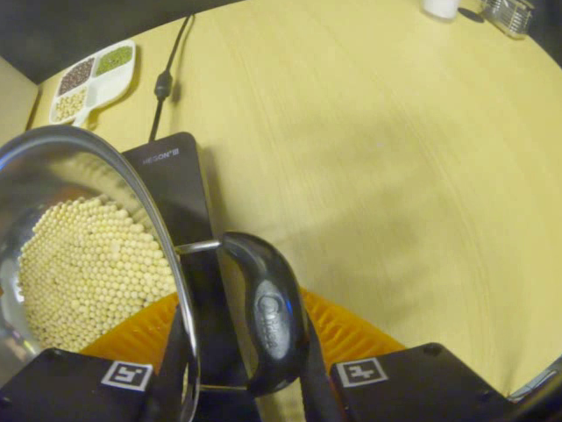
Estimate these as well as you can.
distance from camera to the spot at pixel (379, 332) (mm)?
around 102 millimeters
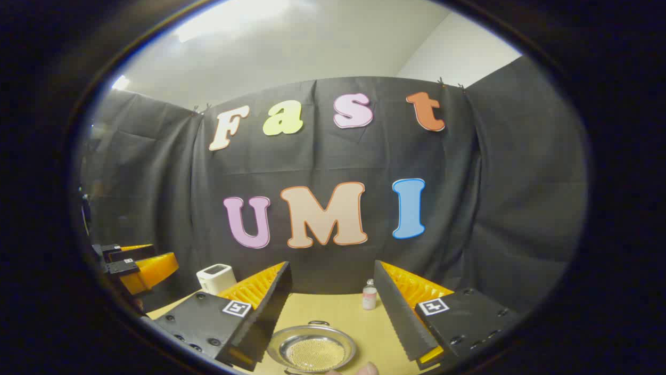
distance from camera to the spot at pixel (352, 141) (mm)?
around 852 millimeters
